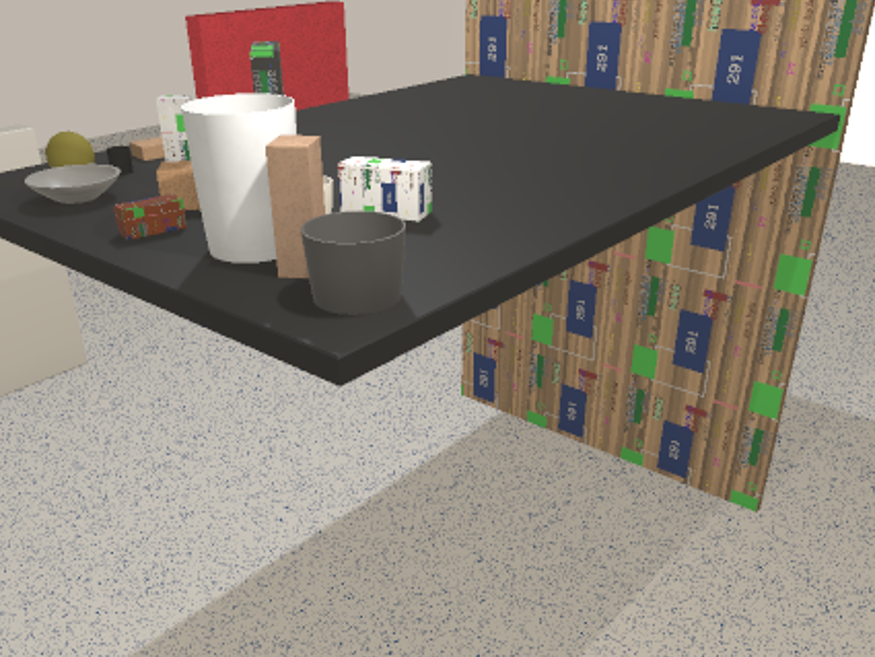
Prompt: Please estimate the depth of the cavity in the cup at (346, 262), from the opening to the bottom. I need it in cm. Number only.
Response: 6

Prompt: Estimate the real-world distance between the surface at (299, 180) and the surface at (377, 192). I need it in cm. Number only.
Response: 23

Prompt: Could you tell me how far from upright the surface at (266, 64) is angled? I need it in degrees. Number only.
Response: 1

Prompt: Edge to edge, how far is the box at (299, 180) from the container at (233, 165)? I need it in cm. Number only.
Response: 1

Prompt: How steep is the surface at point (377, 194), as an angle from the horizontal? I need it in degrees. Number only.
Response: 90

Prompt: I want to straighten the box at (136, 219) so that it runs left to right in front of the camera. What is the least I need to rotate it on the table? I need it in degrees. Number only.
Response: 37

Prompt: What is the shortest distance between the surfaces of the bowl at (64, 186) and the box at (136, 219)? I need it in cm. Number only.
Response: 13

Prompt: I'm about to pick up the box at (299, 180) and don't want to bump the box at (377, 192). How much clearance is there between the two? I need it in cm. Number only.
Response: 17

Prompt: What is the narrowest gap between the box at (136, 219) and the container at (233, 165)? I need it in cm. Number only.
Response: 7

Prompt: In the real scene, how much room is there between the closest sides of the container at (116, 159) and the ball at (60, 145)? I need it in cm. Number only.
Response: 2

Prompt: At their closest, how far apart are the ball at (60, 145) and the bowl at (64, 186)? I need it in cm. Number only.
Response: 2

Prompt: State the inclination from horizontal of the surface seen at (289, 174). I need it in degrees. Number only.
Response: 90

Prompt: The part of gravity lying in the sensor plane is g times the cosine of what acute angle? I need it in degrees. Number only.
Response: 25

